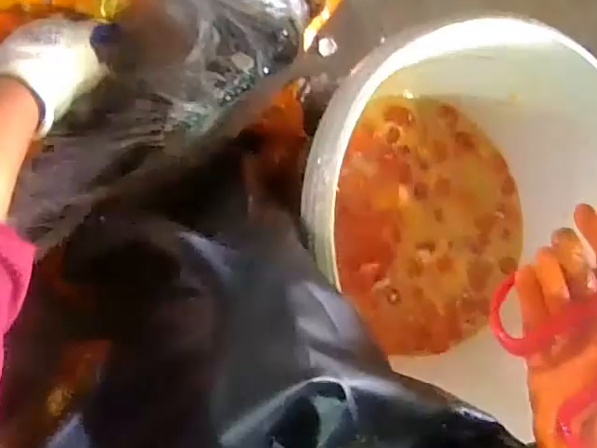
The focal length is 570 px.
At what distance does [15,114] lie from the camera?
30.6 cm

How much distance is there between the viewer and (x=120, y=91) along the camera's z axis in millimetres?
448

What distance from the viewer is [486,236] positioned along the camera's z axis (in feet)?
2.021

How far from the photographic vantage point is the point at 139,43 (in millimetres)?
478

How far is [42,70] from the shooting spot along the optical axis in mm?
353

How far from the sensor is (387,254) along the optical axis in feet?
1.950

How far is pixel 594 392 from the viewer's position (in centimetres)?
28.1

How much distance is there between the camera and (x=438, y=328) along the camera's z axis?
1.998 feet
